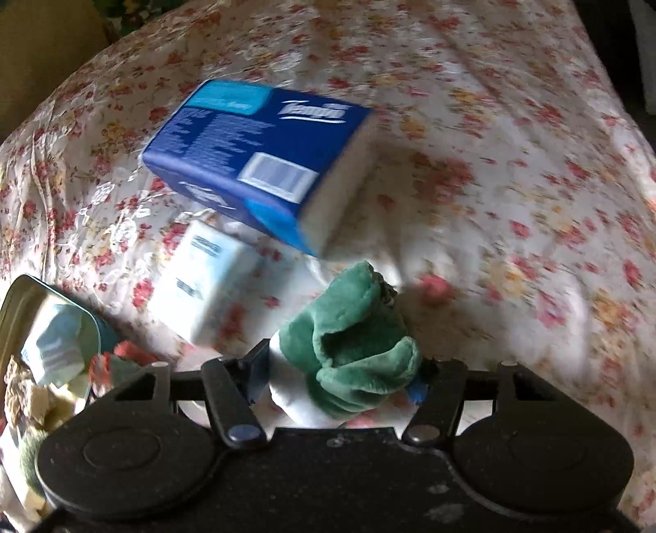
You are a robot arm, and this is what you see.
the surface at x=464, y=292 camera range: 18 cm.
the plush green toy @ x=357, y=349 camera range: 11 cm.
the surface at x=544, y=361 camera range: 15 cm.
